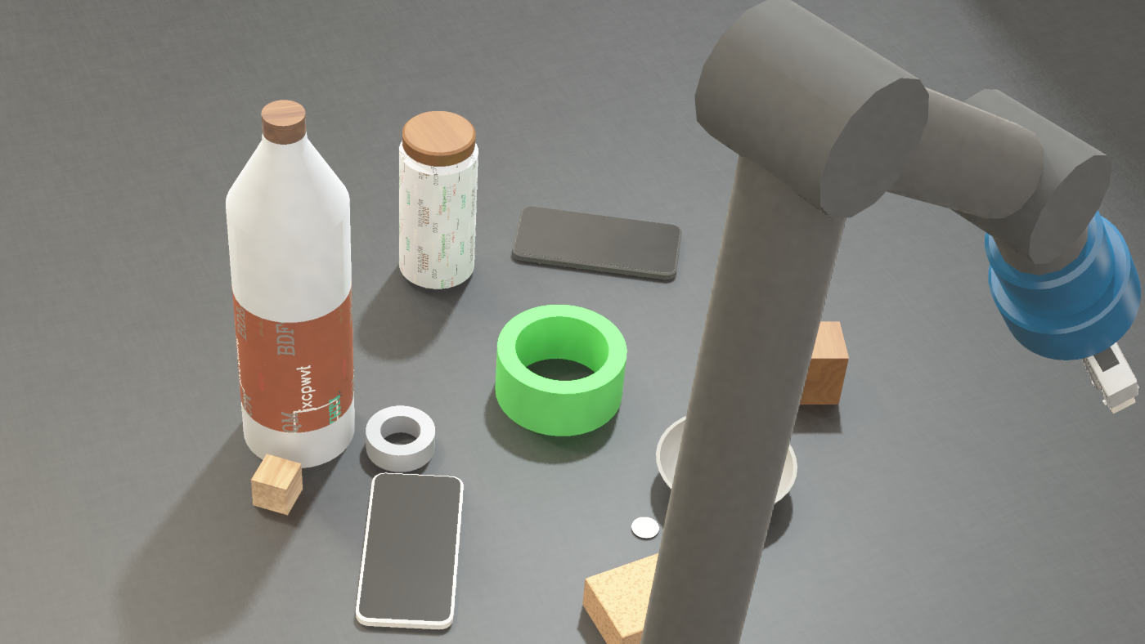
Prompt: How far does the coin at pixel (x=644, y=528) lie from the point of view of this shot? Reply in plain English.
Response: It's 4.8 ft away.

Prompt: i need the depth for the bottle at pixel (x=292, y=295)
Reply in plain English.
Response: About 4.5 ft from the camera.

Prompt: What is the depth value of the jar at pixel (x=437, y=199)? Reply in plain English.
Response: The depth is 5.2 ft.

Prompt: Tell me how far into the scene the surface at (x=407, y=243) sits, measured from the camera. Reply in plain English.
Response: The depth is 5.4 ft.

